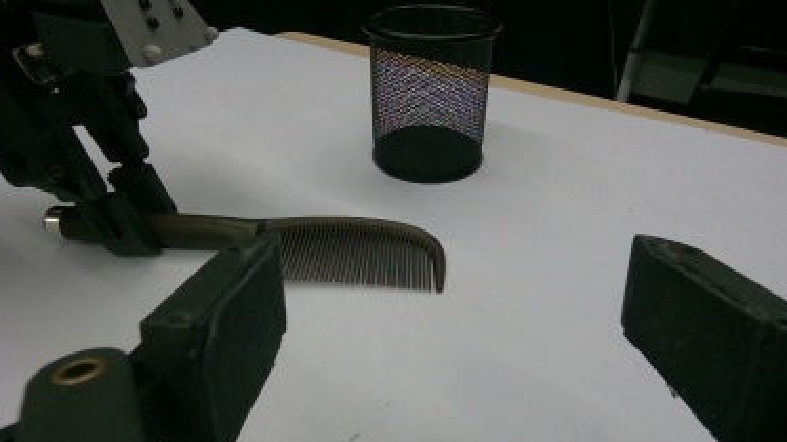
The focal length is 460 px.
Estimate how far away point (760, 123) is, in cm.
94.9
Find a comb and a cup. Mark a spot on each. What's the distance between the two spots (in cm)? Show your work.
Comb: at (344, 249), depth ~ 25.2 cm
Cup: at (432, 38), depth ~ 25.5 cm
Offset in the image plane ~ 12.7 cm
Depth offset = 25.5 - 25.2 = 0.3 cm
Straight-line distance = sqrt(offset in the image plane**2 + depth offset**2) = sqrt(12.7**2 + 0.3**2) = 12.7 cm
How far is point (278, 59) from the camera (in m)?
0.530
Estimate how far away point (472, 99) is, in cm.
29.3
